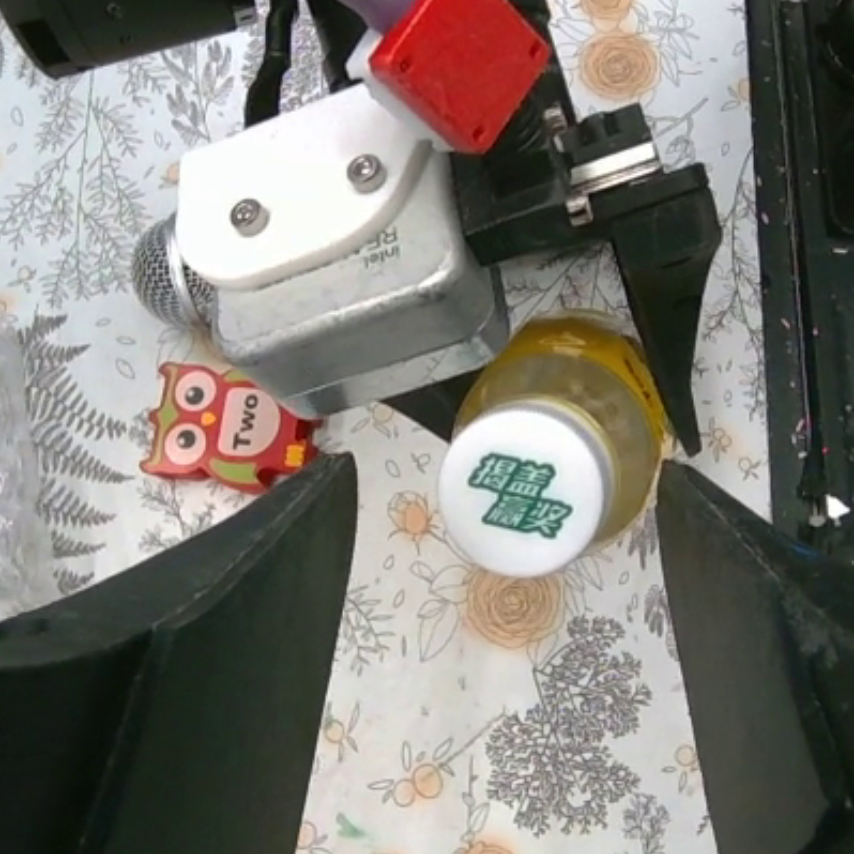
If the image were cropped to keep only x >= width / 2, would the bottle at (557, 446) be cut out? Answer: no
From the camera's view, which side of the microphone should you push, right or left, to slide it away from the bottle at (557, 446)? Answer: right
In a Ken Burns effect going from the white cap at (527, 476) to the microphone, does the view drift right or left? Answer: left
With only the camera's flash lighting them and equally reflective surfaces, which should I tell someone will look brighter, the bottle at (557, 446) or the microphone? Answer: the bottle
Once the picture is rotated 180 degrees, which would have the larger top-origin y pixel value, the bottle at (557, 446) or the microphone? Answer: the microphone
